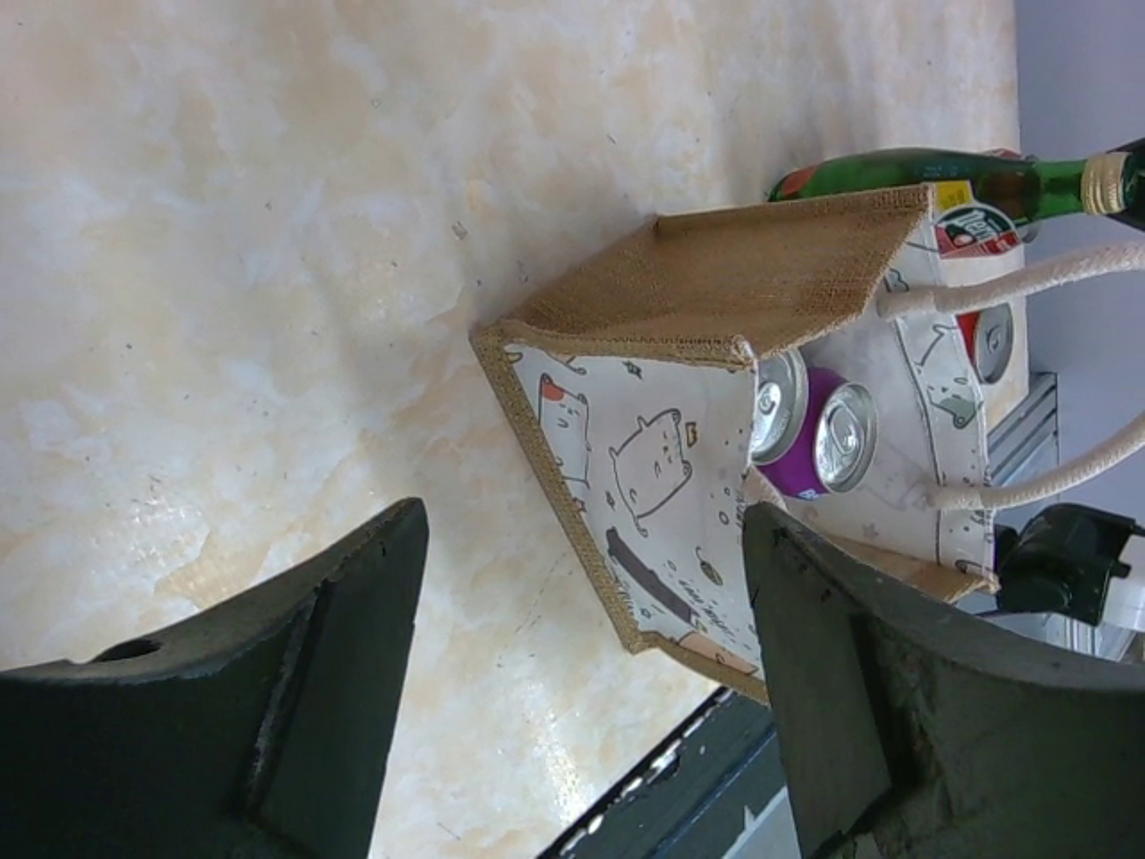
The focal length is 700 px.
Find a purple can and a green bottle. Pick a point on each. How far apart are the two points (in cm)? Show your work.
Purple can: at (829, 457), depth ≈ 32.2 cm
Green bottle: at (992, 195), depth ≈ 35.5 cm
Gap across the image ≈ 16.4 cm
Depth gap = 35.5 − 32.2 = 3.3 cm
Distance = √(gap across the image² + depth gap²) = √(16.4² + 3.3²) = 16.7 cm
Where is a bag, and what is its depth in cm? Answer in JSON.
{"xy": [621, 371], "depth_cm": 26.8}
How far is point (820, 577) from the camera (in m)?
0.101
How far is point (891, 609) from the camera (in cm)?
8.8
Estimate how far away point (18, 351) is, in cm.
22.6
